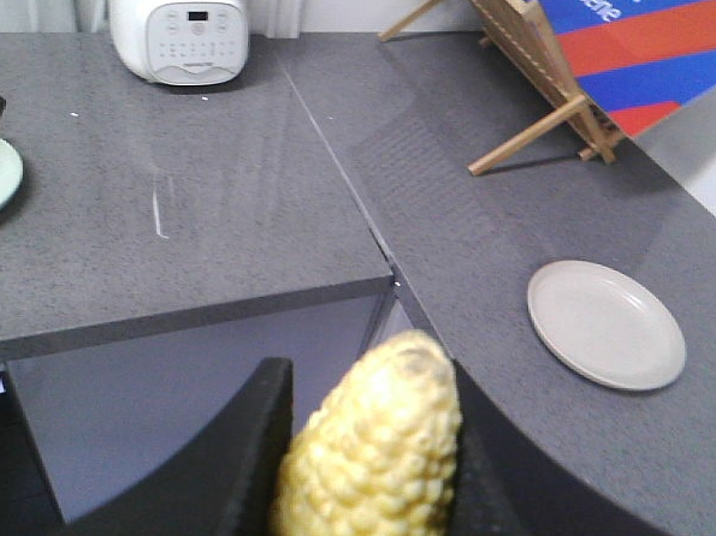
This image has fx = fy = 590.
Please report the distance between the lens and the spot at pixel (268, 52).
107.2 centimeters, roughly.
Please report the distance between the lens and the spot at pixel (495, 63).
121.2 centimeters, roughly.
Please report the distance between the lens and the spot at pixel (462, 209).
86.9 centimeters, roughly.
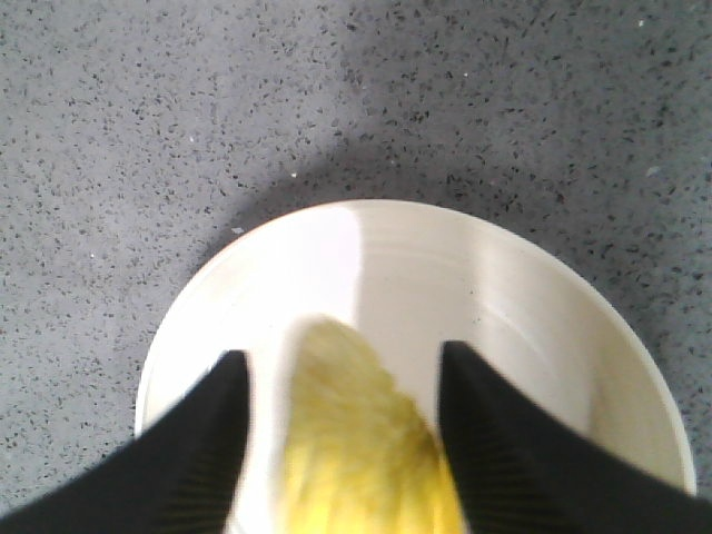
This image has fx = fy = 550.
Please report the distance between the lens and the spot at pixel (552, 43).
18.1 centimeters, roughly.
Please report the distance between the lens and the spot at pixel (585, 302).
16.0 centimeters, roughly.
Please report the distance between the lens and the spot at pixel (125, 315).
23.9 centimeters, roughly.
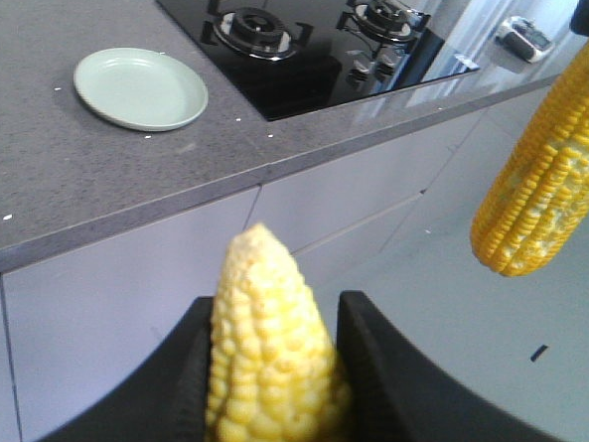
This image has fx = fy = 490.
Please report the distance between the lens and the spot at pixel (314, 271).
140.1 centimeters, roughly.
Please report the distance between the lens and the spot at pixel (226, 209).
78.4 centimeters, roughly.
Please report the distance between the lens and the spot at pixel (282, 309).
9.3 centimeters, roughly.
